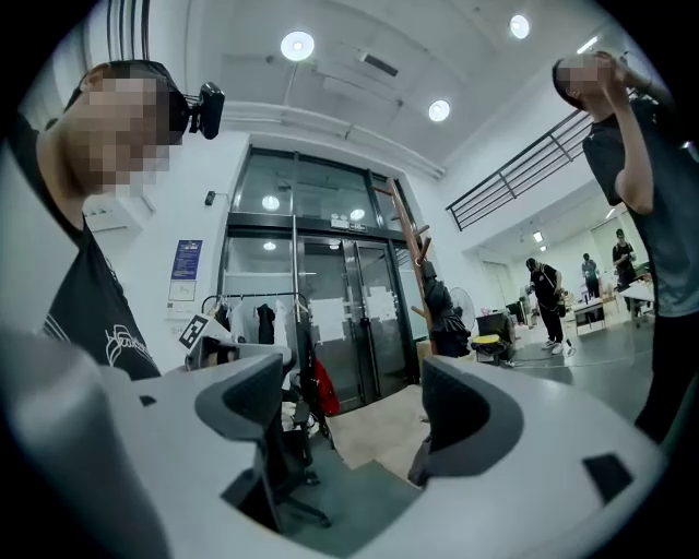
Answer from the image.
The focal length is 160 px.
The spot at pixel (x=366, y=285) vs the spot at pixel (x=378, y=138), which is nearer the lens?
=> spot at pixel (x=366, y=285)
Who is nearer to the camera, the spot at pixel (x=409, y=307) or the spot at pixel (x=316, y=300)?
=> spot at pixel (x=316, y=300)
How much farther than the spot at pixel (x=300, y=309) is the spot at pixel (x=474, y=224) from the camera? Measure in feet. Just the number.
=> 4.5
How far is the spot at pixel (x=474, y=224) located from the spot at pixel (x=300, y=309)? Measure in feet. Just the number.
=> 13.3
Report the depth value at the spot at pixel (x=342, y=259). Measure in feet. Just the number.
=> 7.9
